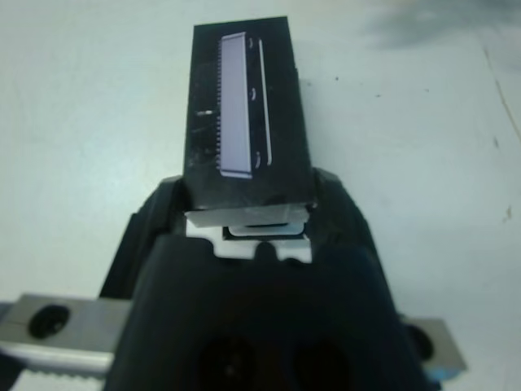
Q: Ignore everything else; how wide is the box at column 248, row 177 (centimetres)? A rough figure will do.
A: 5 centimeters.
